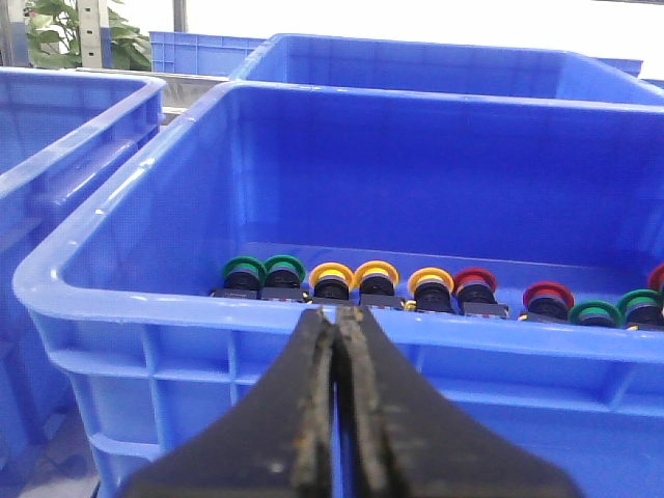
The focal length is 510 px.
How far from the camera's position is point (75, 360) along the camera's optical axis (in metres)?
0.180

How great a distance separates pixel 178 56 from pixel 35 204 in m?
0.984

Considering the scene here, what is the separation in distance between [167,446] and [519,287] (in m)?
0.353

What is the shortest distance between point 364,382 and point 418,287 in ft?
1.106

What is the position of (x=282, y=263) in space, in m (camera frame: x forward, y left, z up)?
(0.418, 0.041, -0.028)

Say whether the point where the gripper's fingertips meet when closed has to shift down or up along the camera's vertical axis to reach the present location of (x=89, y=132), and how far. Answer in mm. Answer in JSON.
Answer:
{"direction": "up", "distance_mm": 90}

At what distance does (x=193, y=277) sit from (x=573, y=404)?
250 mm

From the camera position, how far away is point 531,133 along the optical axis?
1.408ft

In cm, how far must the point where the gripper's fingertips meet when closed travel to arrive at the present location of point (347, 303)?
26.8

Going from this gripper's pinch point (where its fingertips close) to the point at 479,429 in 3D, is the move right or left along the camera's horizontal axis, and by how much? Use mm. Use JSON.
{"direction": "right", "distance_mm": 20}

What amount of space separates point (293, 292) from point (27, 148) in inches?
10.79

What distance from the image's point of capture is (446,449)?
6.1 centimetres

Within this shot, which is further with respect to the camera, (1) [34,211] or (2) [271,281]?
(2) [271,281]

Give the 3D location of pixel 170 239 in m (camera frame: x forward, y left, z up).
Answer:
(0.302, 0.095, -0.006)

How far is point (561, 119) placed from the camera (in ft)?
1.386

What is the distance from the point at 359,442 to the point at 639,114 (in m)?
0.438

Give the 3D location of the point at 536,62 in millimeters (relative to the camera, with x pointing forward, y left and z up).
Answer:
(697, -276, 224)

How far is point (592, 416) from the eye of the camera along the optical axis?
7.32 inches

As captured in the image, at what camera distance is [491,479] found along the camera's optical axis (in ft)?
0.174

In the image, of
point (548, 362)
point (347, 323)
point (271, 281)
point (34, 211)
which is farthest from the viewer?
point (271, 281)

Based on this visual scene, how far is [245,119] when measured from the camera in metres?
0.435

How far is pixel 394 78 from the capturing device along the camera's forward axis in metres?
0.713

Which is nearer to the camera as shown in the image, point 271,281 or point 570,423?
point 570,423

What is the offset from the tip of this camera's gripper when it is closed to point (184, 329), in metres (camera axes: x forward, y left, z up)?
(0.054, 0.049, 0.000)

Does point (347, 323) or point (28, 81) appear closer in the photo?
point (347, 323)

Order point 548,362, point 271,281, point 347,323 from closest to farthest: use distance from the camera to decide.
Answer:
point 347,323
point 548,362
point 271,281

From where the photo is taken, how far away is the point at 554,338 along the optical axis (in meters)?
0.167
